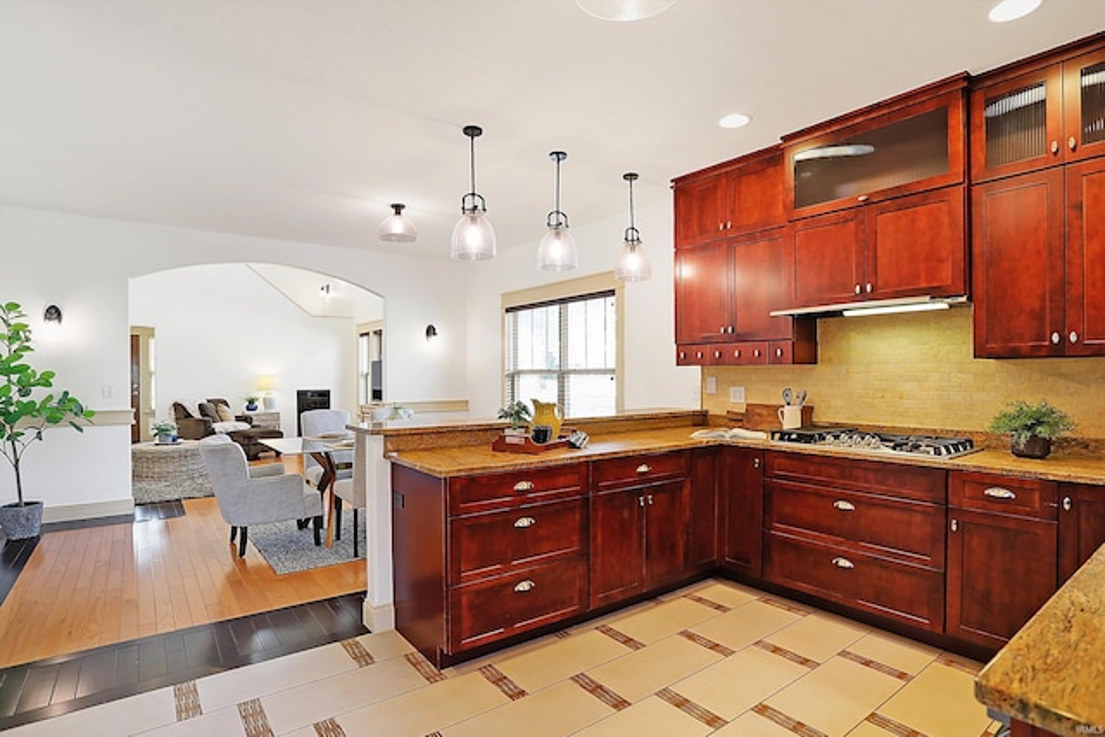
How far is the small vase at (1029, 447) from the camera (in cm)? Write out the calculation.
Opposite edges: (1010, 444), (1051, 448)
True size ≈ 18.5 cm
Size in pixels = √((1051 − 1010)² + (448 − 444)²) = 41 px
Focal length ≈ 600 px
Depth = focal length × true size / size in pixels = 600 × 18.5 / 41 = 270.7 cm
